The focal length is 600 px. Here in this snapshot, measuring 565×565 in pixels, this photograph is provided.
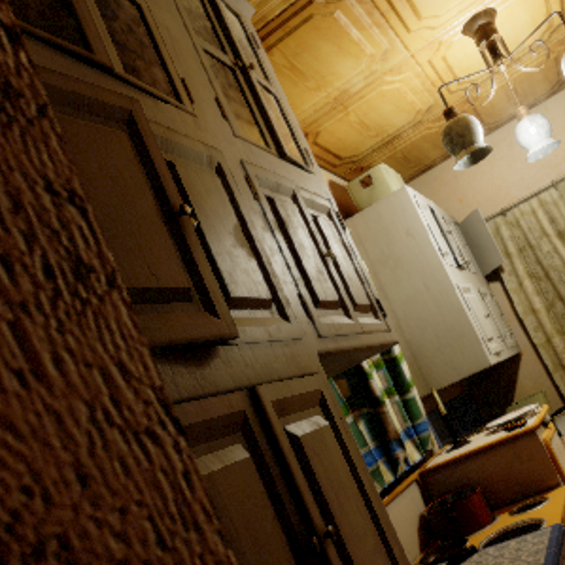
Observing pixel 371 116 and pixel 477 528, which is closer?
pixel 477 528

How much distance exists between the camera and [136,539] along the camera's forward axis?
1.63 feet

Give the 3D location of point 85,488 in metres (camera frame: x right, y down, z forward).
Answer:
(-0.15, 0.16, 0.49)

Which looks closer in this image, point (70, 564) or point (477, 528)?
point (70, 564)

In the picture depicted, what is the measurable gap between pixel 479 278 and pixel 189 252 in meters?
3.39

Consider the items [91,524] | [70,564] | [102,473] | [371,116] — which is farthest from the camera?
[371,116]

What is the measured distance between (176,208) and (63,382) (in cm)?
61

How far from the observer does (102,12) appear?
1.34 meters

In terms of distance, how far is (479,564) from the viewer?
1.75 m

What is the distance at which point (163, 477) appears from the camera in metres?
0.56

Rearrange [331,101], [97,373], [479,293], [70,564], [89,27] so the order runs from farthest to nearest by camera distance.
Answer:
[479,293], [331,101], [89,27], [97,373], [70,564]

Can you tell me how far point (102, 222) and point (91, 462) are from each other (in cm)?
51

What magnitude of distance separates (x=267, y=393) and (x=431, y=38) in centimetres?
252

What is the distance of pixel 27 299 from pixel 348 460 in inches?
33.2

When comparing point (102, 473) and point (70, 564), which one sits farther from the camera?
point (102, 473)

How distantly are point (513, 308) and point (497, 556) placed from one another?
9.42ft

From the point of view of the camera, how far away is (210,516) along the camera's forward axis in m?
0.58

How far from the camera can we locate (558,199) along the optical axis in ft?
13.6

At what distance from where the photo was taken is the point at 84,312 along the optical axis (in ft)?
1.92

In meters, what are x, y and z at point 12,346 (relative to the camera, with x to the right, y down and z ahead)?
(-0.21, 0.05, 0.50)

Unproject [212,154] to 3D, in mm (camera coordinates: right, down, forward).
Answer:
(-144, -277, 1408)

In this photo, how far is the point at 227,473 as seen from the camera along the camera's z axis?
2.92ft

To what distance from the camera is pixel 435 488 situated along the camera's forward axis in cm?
261
